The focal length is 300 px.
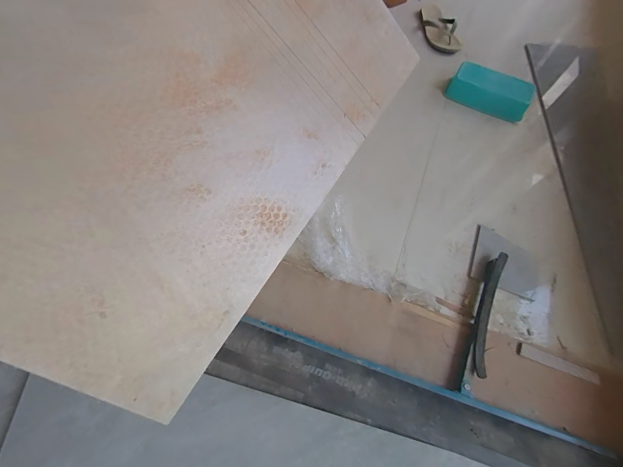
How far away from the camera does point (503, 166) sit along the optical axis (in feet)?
3.128

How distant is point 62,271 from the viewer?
272 millimetres

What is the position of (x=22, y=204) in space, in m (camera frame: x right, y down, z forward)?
(-0.248, -0.025, 0.257)

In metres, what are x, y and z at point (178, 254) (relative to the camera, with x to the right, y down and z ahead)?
(-0.140, 0.022, 0.317)

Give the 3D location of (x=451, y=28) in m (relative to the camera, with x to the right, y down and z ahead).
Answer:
(0.538, -0.788, 1.154)

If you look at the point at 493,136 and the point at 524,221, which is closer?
the point at 524,221

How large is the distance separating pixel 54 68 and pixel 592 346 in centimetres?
101.3

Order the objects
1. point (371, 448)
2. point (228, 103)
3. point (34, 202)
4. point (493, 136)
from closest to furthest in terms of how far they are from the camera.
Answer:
1. point (34, 202)
2. point (228, 103)
3. point (371, 448)
4. point (493, 136)

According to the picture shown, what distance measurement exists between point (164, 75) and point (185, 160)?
0.282 ft

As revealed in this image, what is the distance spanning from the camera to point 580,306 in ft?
2.286

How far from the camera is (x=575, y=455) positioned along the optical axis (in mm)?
557

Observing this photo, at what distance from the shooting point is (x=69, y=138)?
270 mm

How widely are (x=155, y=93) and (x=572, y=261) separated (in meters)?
0.947

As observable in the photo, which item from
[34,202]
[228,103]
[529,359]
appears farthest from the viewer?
[529,359]

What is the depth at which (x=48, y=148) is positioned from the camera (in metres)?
0.263

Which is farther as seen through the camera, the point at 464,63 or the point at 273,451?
the point at 464,63

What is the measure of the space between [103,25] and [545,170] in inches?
43.36

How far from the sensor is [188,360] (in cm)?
32.6

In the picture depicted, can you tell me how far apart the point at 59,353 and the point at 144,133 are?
21.9 cm

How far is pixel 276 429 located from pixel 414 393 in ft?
0.922

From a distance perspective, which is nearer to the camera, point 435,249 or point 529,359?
point 529,359

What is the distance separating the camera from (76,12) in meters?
0.271

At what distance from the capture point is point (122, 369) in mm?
296
